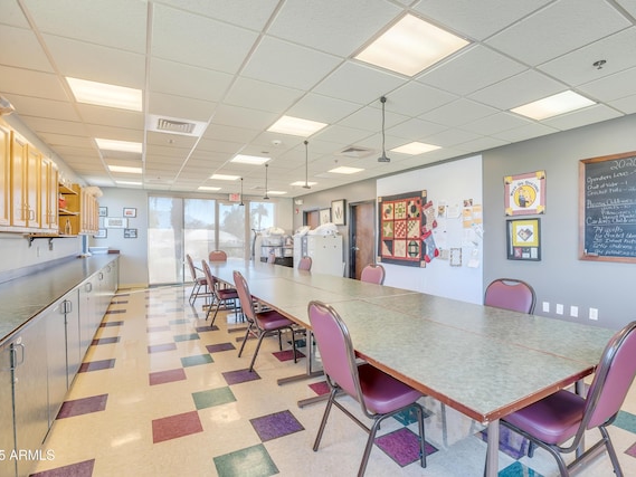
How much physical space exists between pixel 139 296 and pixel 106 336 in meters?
3.00

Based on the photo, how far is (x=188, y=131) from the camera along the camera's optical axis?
390 centimetres

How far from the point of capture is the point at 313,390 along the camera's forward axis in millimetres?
2707

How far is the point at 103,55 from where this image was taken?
2302mm

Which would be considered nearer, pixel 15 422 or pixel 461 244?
pixel 15 422

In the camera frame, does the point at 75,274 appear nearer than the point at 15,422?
No

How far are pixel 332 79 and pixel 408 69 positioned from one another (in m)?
0.59

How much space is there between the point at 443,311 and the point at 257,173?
4.88 meters

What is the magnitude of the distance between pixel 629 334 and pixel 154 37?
9.41 ft

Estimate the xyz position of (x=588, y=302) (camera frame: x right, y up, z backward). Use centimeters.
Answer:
(302, -71, -353)

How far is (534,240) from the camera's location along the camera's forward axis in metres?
4.01

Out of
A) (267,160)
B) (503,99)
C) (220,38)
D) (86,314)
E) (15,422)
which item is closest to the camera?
(15,422)

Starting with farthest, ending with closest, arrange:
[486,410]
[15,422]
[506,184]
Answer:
[506,184], [15,422], [486,410]

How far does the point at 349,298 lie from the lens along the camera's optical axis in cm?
289

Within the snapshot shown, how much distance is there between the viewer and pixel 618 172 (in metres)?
3.26

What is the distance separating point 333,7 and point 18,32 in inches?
74.7

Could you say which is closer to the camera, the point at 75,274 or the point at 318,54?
the point at 318,54

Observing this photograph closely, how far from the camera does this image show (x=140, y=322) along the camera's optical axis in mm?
4897

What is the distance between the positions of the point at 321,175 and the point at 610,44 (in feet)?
16.2

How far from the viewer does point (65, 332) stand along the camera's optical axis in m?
2.59

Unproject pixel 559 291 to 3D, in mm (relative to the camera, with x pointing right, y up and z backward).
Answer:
(2882, -626, -3795)

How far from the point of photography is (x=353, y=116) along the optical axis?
134 inches

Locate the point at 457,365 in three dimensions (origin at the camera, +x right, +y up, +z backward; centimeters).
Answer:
(60, -54, -138)
